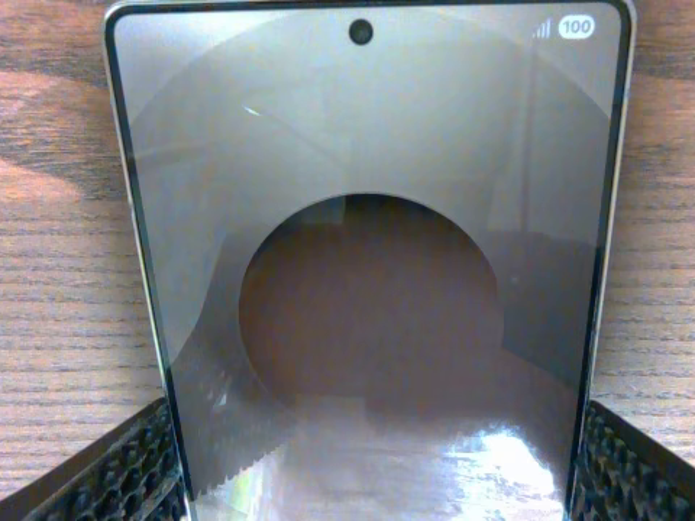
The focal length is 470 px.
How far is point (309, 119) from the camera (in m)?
0.073
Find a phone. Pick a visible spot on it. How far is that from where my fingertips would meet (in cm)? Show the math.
Where the fingertips would meet: pixel (387, 428), depth: about 9.5 cm
Phone: pixel (369, 142), depth: about 7.4 cm
Ahead = object depth - fingertip depth = 7.4 - 9.5 = -2.1 cm
Right of the fingertips: about -0.2 cm
Down from the fingertips: about -5.2 cm
Distance = sqrt(ahead^2 + right^2 + down^2) = sqrt((-2.1)^2 + (-0.2)^2 + (-5.2)^2) = 5.6 cm
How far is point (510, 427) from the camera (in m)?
0.090
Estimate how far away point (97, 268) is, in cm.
8.8
